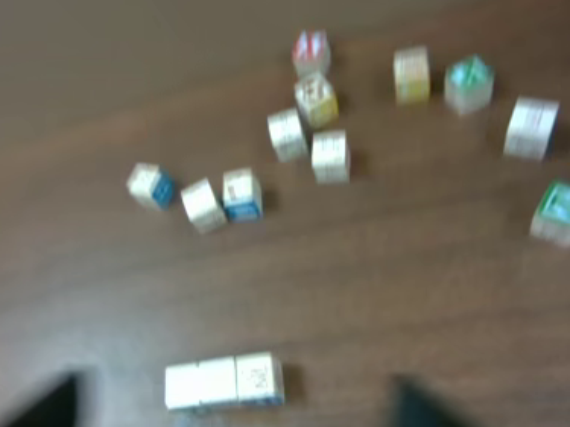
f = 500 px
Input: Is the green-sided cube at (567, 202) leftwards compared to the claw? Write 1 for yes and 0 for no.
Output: 0
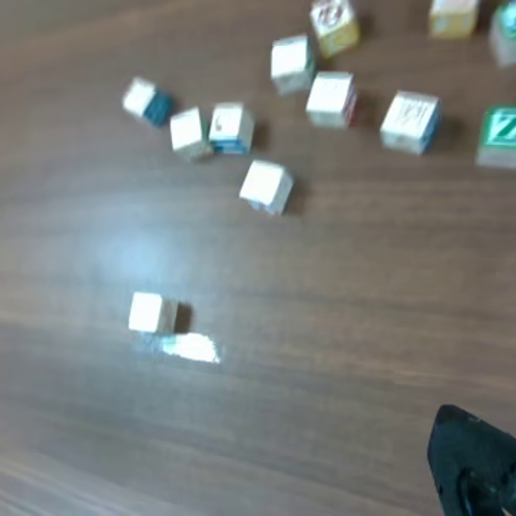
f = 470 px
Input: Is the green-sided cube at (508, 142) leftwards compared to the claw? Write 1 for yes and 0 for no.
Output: 0
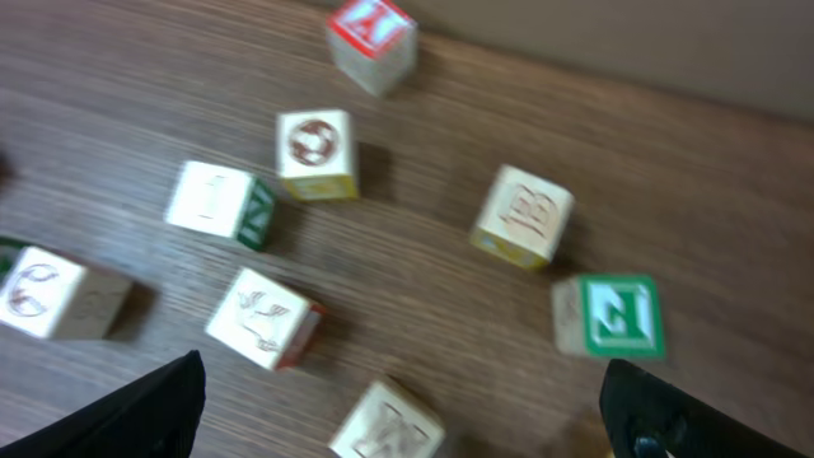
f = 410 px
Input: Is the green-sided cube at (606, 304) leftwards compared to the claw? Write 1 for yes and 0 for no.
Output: 0
